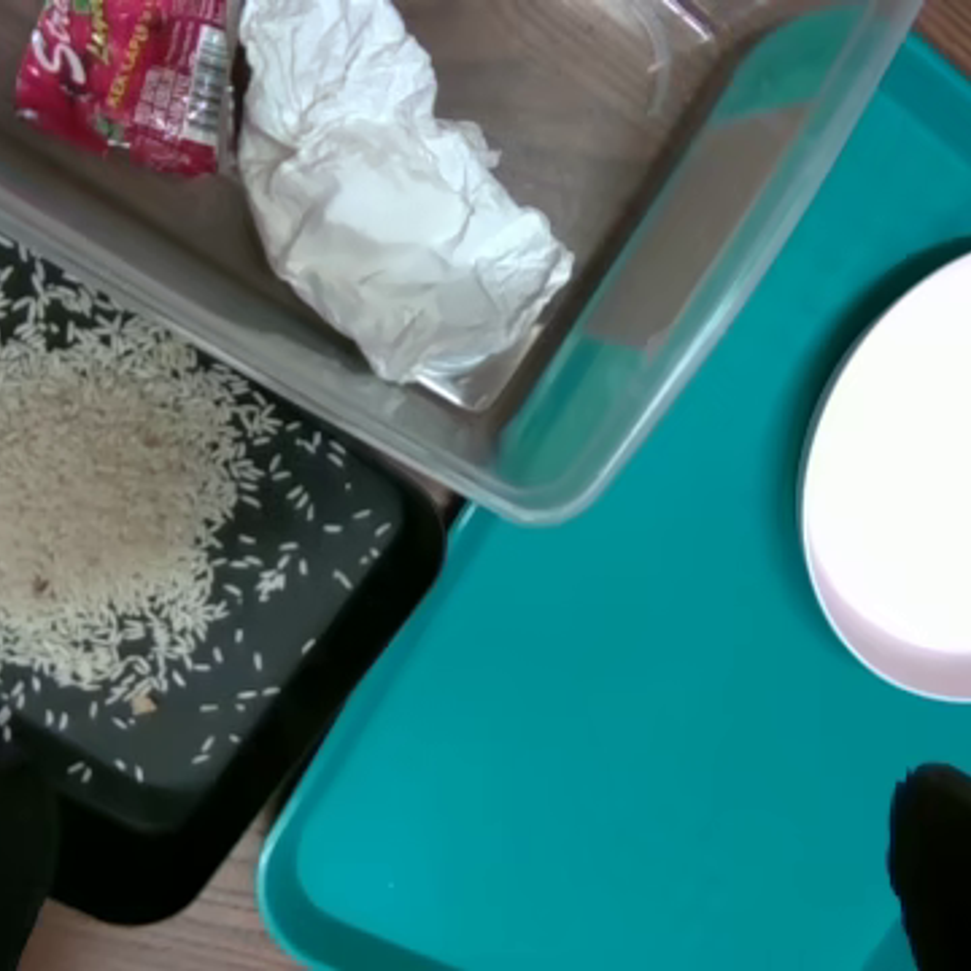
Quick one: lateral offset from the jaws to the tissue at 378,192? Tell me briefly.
Just about 2.8 cm left.

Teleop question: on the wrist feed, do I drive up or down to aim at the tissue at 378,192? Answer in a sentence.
Head up to aim at the tissue at 378,192.

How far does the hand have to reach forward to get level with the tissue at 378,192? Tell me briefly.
18.9 cm from the fingertips.

